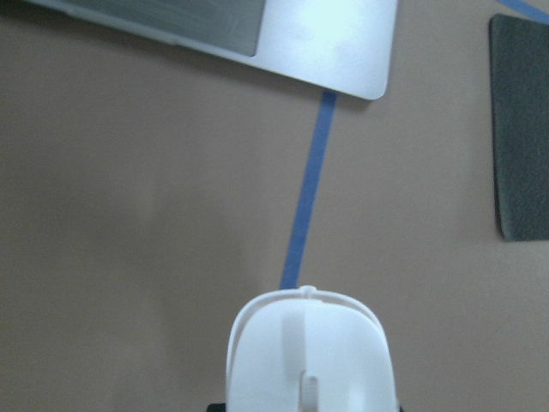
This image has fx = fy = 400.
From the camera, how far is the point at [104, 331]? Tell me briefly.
The camera sees the point at [104, 331] at a depth of 0.201 m.

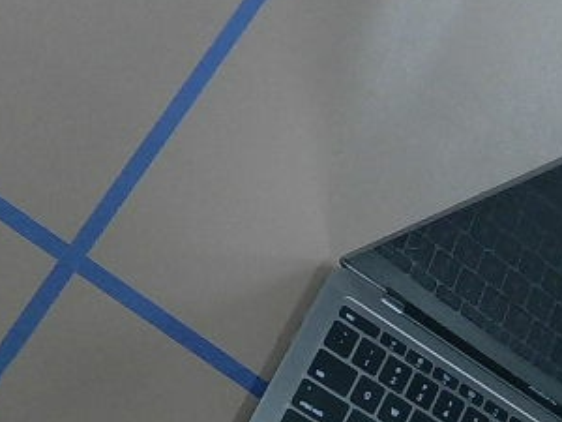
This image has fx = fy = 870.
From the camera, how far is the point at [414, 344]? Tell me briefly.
The camera sees the point at [414, 344] at a depth of 0.492 m.

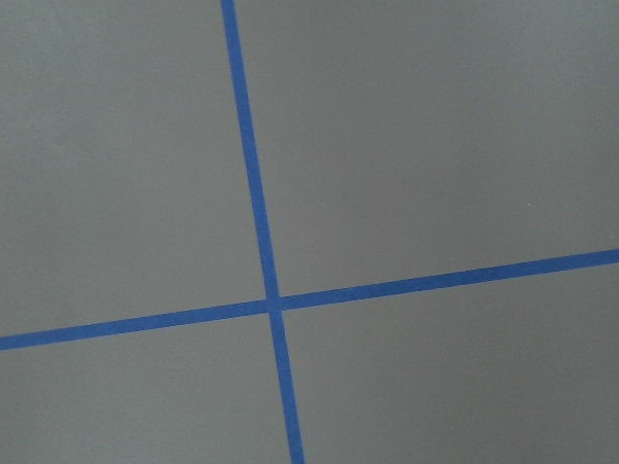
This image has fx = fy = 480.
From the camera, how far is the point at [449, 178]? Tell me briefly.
The camera sees the point at [449, 178] at a depth of 0.348 m.

